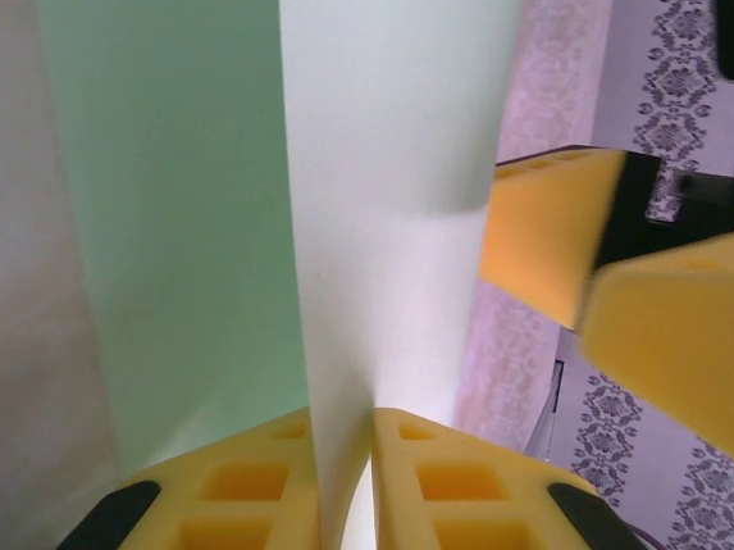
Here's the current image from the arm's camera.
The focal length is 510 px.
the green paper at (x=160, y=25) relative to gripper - 3 cm left / 7 cm up / 2 cm forward.
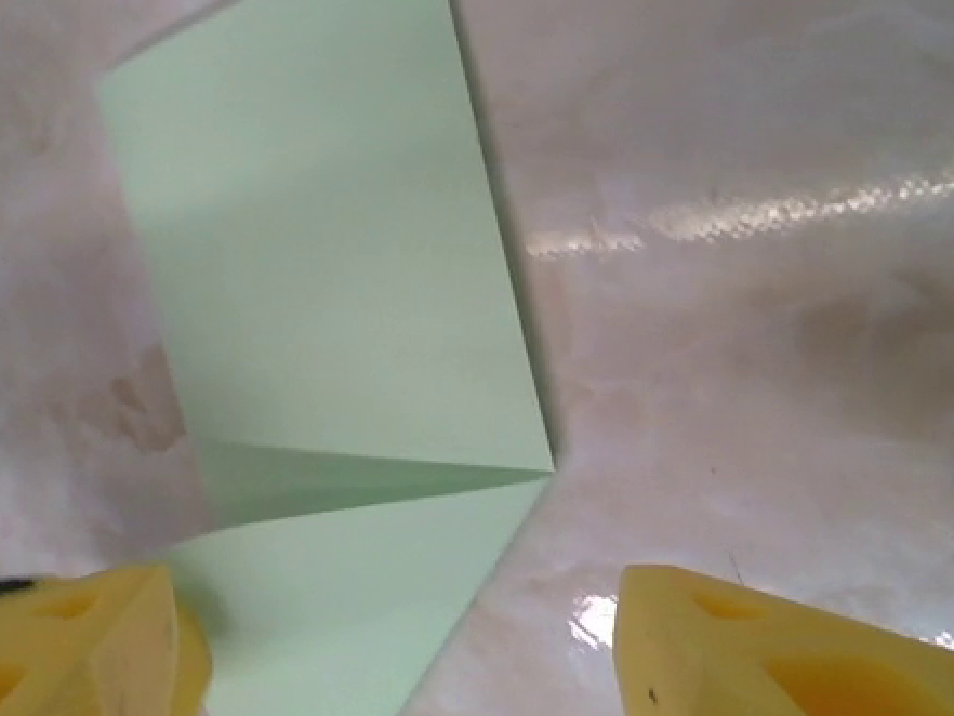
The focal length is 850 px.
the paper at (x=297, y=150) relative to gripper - 2 cm left / 2 cm up / 9 cm forward.
